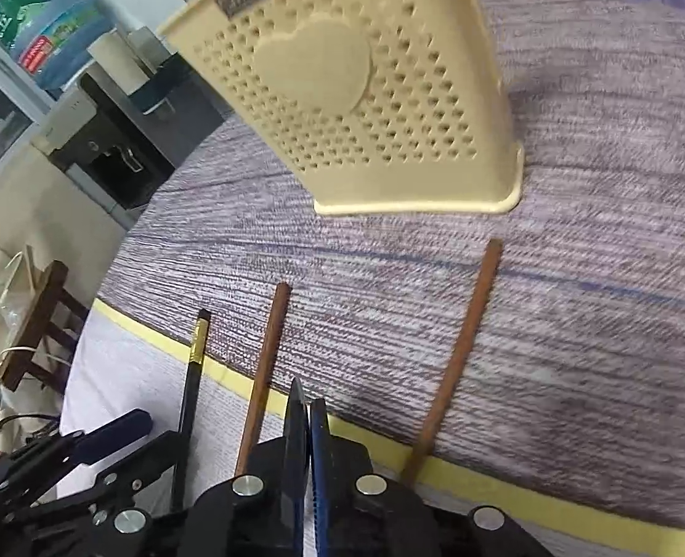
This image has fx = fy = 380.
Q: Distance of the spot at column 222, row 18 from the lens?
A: about 132 mm
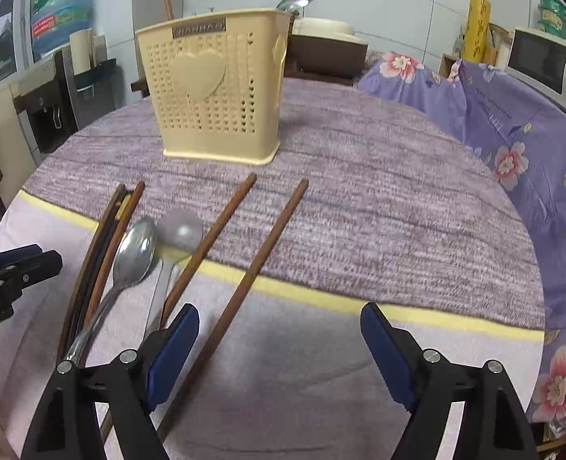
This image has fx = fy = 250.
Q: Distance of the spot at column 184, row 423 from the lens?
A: about 91 mm
